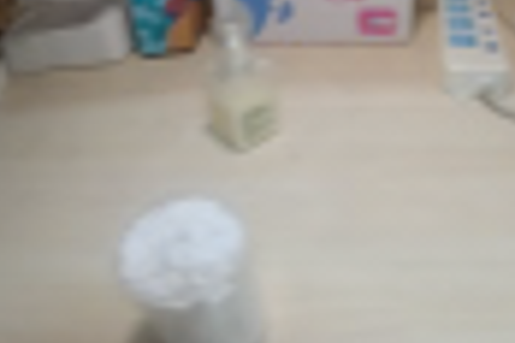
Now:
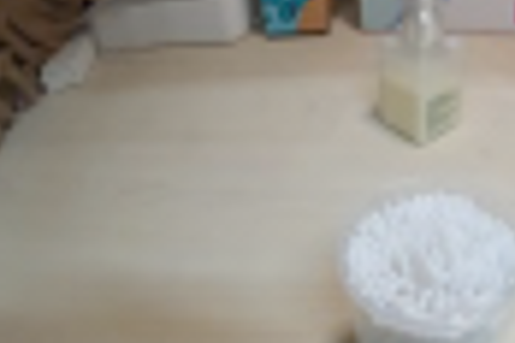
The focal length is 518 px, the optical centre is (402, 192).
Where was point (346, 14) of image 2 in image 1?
[210, 32]
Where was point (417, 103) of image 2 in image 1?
[231, 117]
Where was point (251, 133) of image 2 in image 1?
[114, 147]
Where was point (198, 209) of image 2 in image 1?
[65, 214]
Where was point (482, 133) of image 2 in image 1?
[299, 139]
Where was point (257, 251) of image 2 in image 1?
[102, 247]
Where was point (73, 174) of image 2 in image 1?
out of view
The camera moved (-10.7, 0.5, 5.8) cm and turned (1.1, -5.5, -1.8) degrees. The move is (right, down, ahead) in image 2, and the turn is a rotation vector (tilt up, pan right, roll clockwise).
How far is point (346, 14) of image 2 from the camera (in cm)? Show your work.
Match in image 1: (210, 32)
Lens distortion: too large to triangulate
Estimated depth ≈ 56.4 cm
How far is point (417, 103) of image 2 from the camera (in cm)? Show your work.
Match in image 1: (231, 117)
Lens distortion: too large to triangulate
Estimated depth ≈ 35.8 cm
